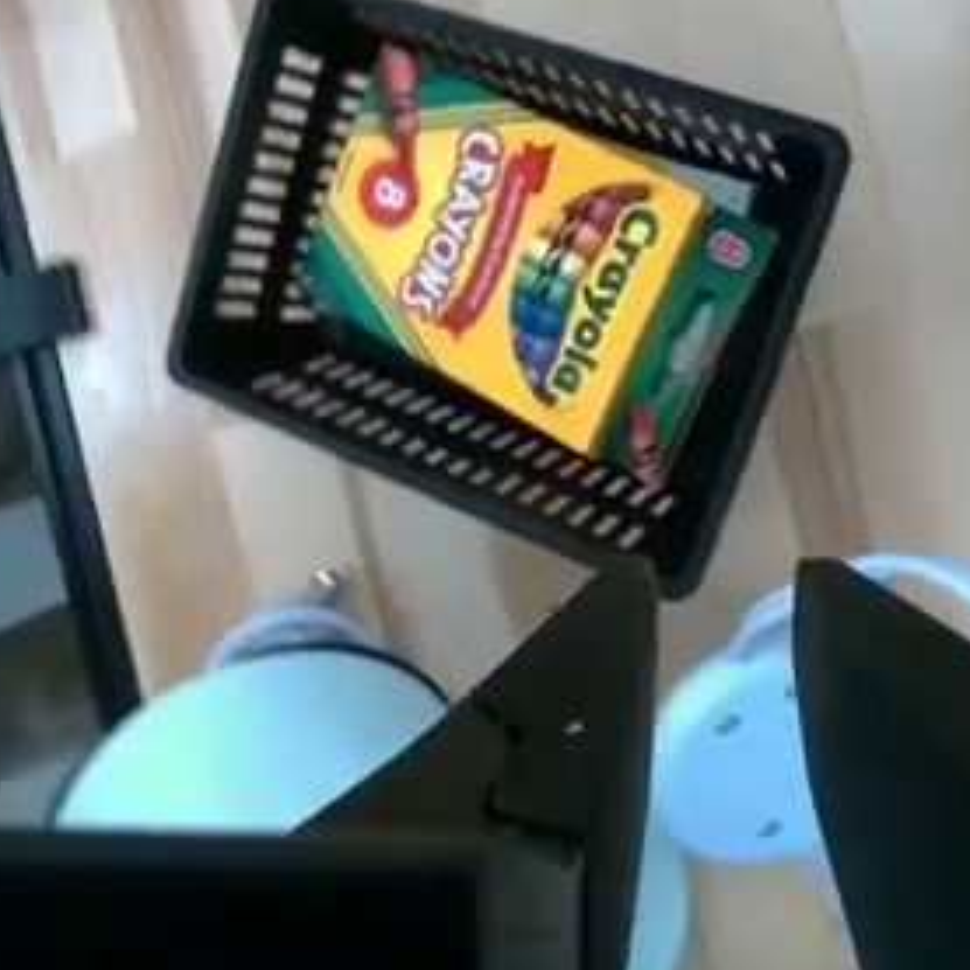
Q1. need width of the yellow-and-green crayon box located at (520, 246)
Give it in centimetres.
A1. 7.0 centimetres.

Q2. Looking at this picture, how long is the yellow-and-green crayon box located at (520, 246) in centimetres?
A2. 11.1 centimetres.

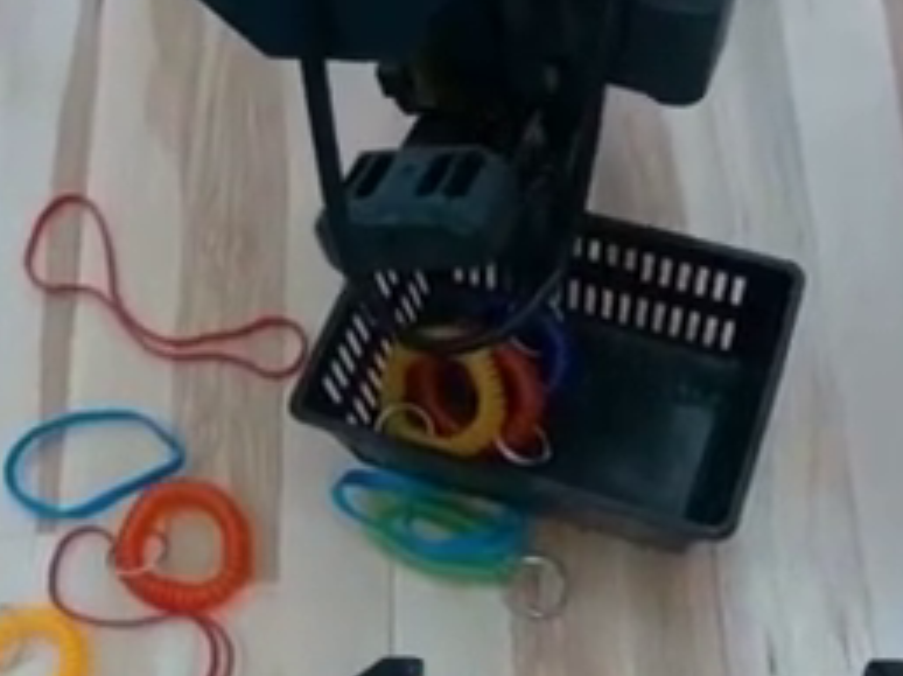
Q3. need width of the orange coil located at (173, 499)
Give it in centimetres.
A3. 5.4 centimetres.

